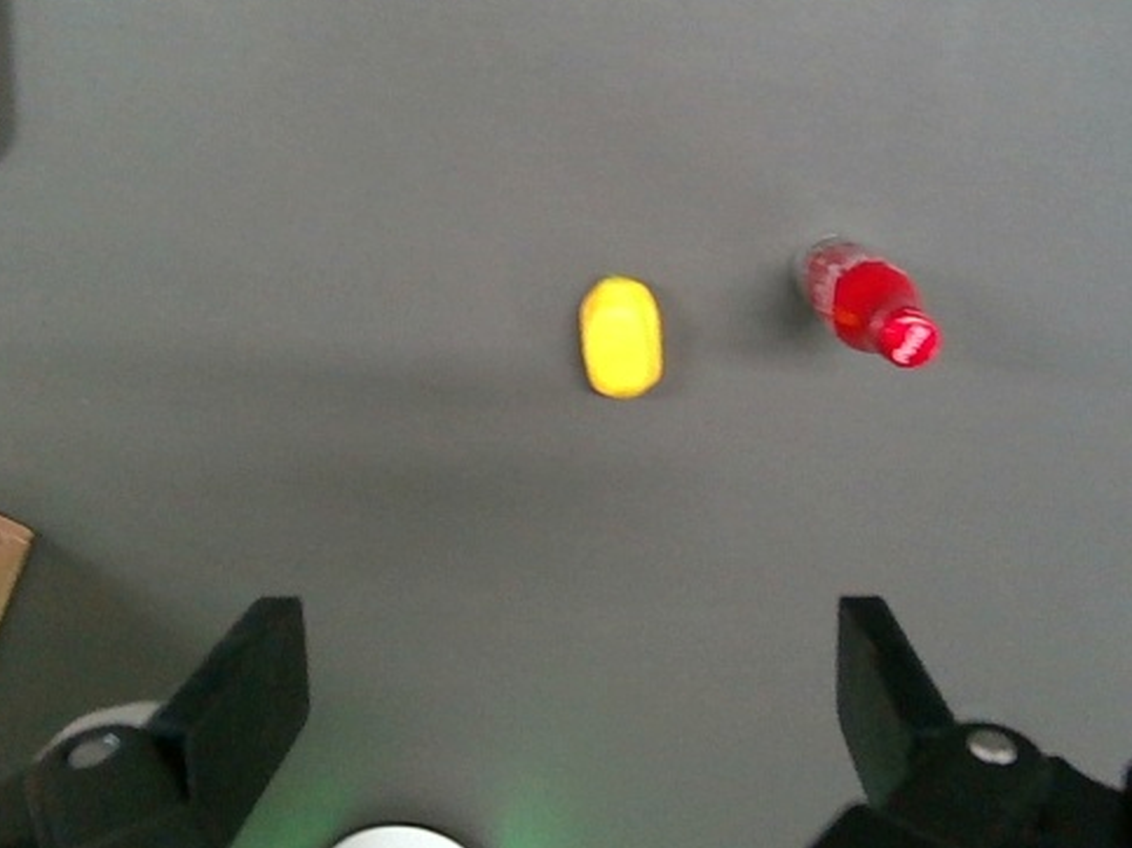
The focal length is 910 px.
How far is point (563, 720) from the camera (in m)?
0.674
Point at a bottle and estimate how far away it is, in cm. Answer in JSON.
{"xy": [873, 303], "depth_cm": 45.7}
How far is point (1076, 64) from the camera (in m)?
0.572
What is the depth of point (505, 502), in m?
0.638
